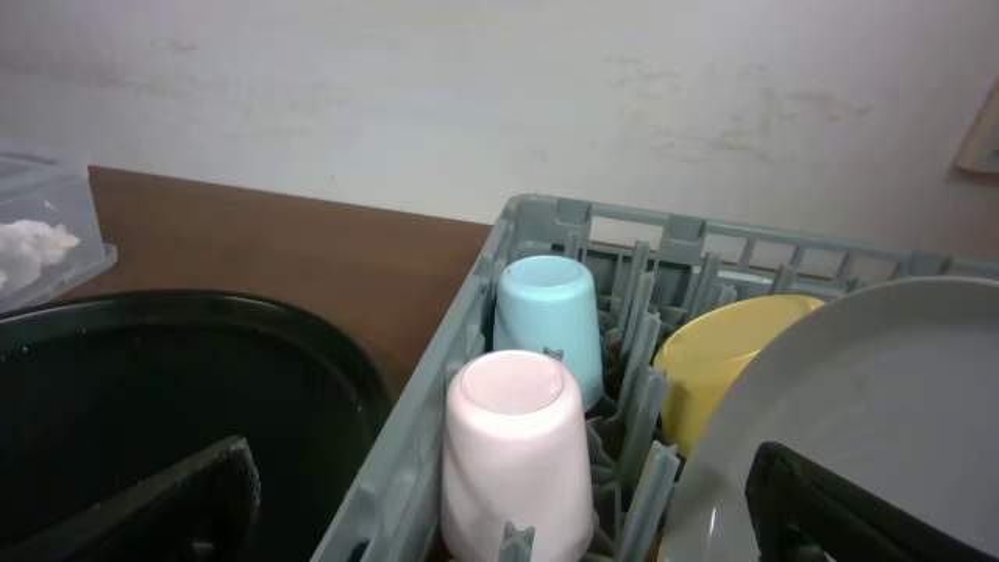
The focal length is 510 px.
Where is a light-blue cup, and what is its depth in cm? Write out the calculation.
Position in the image: (547, 297)
Opposite edges: (494, 333), (598, 333)
Span in the image = 598 - 494 = 104 px
Actual span ~ 6.3 cm
Distance = focal length * actual span / span in the image = 510 * 6.3 / 104 = 30.9 cm
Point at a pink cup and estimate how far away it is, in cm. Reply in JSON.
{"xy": [515, 423], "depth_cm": 19.6}
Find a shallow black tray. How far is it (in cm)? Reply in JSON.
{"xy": [158, 372], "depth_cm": 35.4}
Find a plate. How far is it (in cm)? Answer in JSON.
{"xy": [868, 389], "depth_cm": 19.3}
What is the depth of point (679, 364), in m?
0.278
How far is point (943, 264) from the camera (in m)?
0.402
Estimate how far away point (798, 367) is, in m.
0.213
